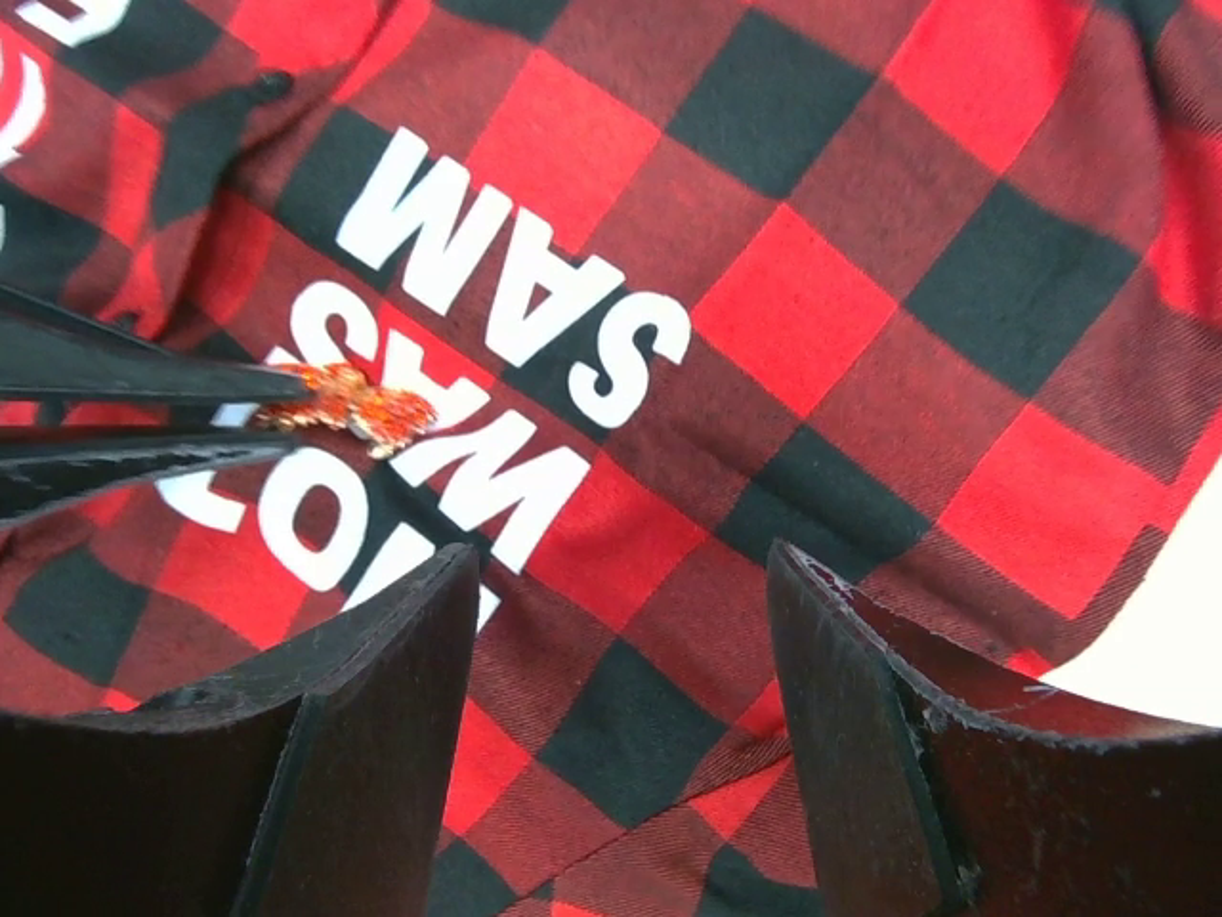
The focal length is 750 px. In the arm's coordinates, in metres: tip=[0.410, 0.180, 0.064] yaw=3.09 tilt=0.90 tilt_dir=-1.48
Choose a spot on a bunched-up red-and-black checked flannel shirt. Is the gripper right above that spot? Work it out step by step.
Bunched-up red-and-black checked flannel shirt: at (850, 281)
Going straight down, the gripper lands at: (653, 542)
Offset right in the image ≈ 0.049 m
Offset up in the image ≈ 0.065 m
Image right, in the arm's axes = (cos(yaw), sin(yaw)) = (cos(3.09), sin(3.09)) = (-0.999, 0.052)
Image up, in the arm's axes = (-sin(yaw), cos(yaw)) = (-0.052, -0.999)
Move = offset right × image right + offset up × image up = 0.049 × (-0.999, 0.052) + 0.065 × (-0.052, -0.999) = (-0.052, -0.062) m
New position = tip + move = (0.410, 0.180) + (-0.052, -0.062) = (0.358, 0.118) m
Distance to move = √((-0.052)² + (-0.062)²) = 0.081 m
Lined up (within 0.02 m)? 0.081 ≥ 0.02, so no
